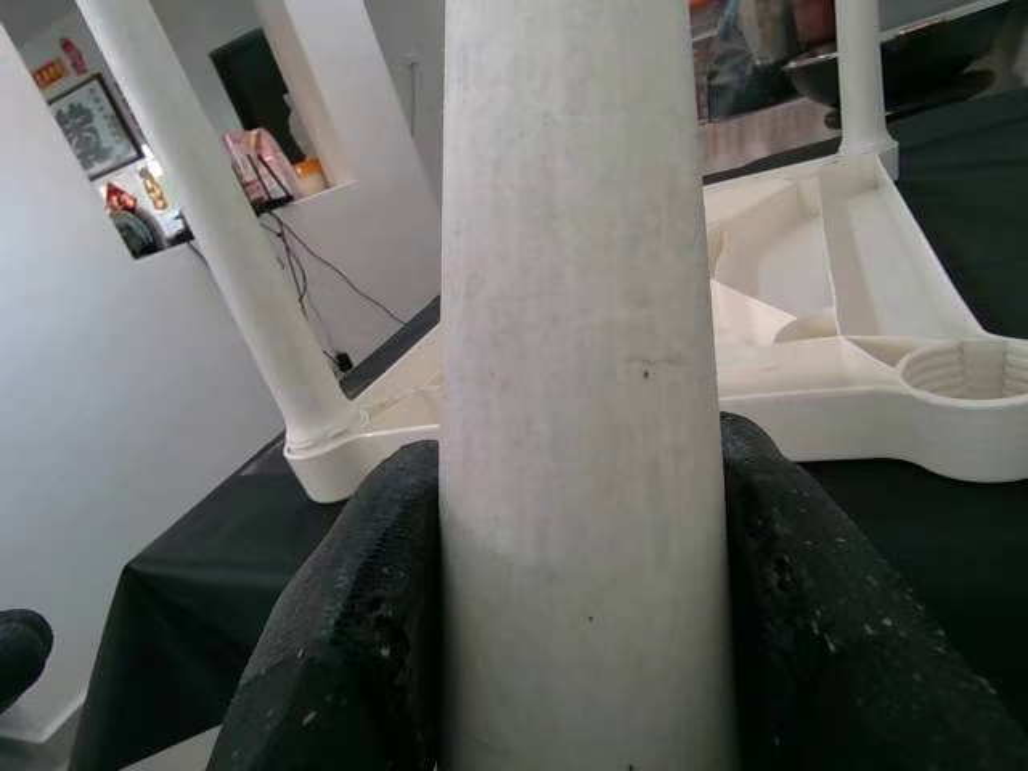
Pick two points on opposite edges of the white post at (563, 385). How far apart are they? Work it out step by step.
Actual size ≈ 2.9 cm
Edge pixels: (447, 385), (715, 385)
Size in pixels = 715 − 447 = 268 px
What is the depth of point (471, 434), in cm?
7.0
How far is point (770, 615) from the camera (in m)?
0.06
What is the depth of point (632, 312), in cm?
6.6
